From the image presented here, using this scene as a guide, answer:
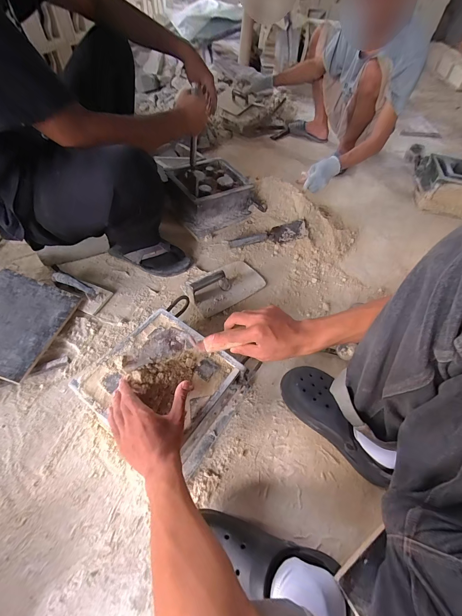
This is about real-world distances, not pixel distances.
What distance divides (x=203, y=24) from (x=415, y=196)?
179.6cm

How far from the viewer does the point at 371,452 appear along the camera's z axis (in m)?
0.479

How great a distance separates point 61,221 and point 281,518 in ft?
2.286

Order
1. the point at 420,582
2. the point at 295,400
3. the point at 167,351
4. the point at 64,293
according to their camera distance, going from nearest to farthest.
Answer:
the point at 420,582
the point at 167,351
the point at 295,400
the point at 64,293

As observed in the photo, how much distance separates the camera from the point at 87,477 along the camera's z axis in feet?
1.667

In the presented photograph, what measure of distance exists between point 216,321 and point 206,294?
0.086 m

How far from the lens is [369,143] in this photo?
100.9cm

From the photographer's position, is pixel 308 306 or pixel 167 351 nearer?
pixel 167 351

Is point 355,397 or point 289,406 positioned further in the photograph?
point 289,406

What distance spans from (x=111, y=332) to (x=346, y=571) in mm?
651

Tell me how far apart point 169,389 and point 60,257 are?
23.78 inches

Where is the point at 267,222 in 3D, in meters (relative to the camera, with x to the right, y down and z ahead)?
(0.131, -0.307, 0.947)

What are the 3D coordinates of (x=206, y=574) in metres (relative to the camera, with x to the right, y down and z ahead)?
(-0.019, 0.207, 0.205)

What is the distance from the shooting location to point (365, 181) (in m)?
1.273

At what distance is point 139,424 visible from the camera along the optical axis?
39.0 centimetres

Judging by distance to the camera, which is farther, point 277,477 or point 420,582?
point 277,477

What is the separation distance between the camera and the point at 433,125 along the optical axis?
1.922 meters

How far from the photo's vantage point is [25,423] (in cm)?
56.0

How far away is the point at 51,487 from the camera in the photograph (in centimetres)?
49.8

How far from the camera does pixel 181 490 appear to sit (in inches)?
12.22

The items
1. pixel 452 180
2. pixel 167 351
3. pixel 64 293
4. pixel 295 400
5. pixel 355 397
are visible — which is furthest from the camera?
pixel 452 180

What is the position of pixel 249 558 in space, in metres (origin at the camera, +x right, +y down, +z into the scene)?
(0.026, 0.362, 0.384)

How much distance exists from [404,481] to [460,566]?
0.086 metres
